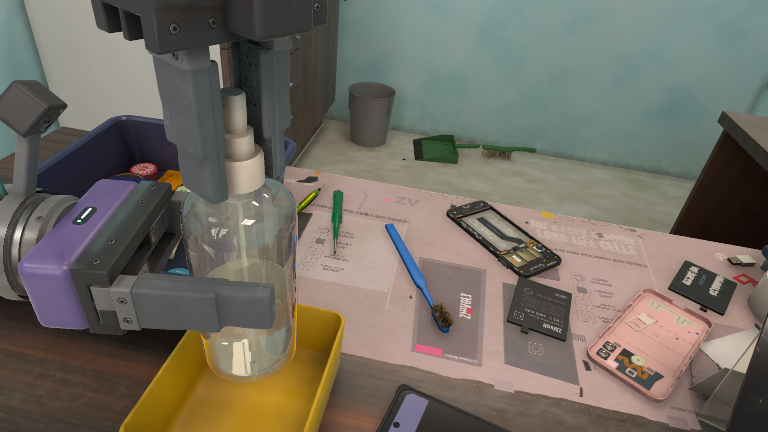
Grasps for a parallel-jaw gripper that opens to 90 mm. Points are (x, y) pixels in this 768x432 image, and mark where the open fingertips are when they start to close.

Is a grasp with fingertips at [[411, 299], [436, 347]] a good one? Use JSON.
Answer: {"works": false, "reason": "misses"}

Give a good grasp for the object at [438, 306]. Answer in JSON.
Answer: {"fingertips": [[424, 323], [458, 317]]}

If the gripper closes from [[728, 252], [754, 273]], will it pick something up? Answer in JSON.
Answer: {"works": true}

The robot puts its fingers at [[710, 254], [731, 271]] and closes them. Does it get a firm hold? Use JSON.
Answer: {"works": false, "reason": "misses"}

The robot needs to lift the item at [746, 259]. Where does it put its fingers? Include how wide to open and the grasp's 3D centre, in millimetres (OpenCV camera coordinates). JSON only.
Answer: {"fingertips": [[730, 254], [750, 271]], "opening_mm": 37, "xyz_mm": [473, 62, 653]}

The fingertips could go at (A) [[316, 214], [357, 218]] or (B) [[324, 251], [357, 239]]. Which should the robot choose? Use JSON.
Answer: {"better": "A", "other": "slips"}

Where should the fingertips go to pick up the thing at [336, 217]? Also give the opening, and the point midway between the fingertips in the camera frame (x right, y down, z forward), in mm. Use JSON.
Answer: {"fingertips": [[323, 219], [349, 221]], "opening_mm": 34, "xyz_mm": [-62, 6, 641]}

